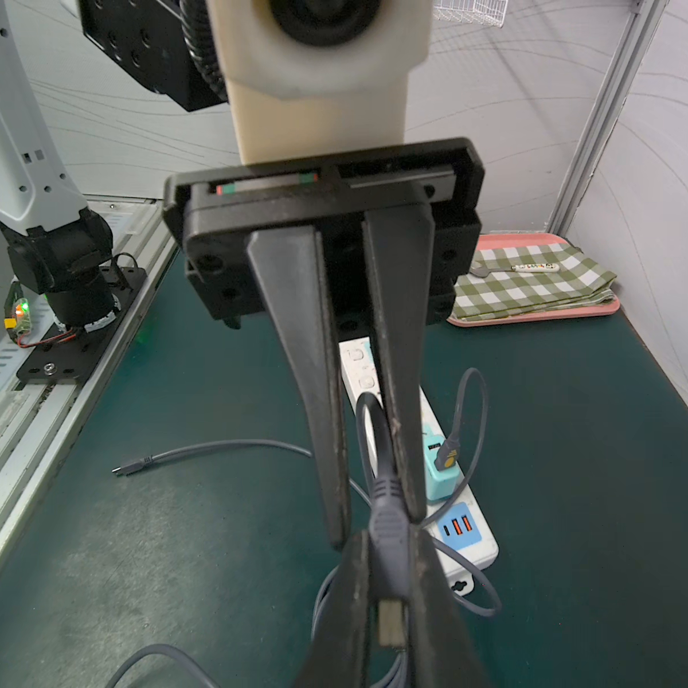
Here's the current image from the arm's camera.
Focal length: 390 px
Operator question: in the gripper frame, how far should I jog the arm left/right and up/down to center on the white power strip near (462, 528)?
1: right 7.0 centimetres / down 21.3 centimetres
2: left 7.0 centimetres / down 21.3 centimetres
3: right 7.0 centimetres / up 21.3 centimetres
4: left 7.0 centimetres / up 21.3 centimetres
1
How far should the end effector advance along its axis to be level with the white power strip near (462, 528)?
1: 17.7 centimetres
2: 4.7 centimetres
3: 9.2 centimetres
1
